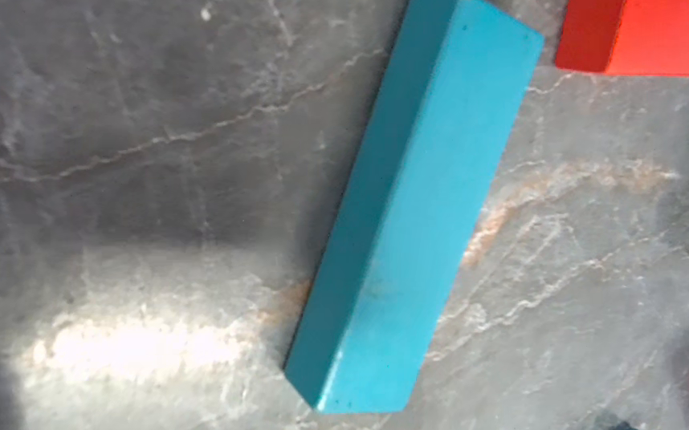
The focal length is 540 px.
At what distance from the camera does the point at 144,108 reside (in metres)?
0.092

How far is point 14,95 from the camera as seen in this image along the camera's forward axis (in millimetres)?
77

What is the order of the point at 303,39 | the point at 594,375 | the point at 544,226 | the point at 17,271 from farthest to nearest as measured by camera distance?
the point at 594,375 > the point at 544,226 > the point at 303,39 > the point at 17,271

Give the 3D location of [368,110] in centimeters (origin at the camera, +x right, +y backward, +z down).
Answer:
(0.4, -12.5, -2.2)

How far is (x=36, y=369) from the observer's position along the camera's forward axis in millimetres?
94

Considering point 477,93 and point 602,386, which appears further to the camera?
point 602,386

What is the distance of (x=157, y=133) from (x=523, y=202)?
114mm

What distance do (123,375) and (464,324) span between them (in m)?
0.104

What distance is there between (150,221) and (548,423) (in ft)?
0.605

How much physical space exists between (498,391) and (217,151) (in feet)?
0.451

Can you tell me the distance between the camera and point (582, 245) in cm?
20.0

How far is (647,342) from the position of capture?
10.20 inches

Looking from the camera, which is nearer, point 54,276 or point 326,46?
point 54,276

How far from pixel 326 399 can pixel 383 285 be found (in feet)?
0.089

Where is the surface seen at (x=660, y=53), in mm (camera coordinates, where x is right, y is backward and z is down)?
(80, -160, -40)

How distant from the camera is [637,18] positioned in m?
0.148

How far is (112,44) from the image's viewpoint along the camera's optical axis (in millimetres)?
85

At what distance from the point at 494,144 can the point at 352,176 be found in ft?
0.106

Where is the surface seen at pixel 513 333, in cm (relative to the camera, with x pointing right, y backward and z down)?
(5.2, -19.2, 3.5)

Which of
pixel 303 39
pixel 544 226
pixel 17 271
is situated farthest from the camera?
pixel 544 226

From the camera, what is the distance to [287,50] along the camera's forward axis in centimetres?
10.7

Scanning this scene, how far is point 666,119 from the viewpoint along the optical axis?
20.7cm
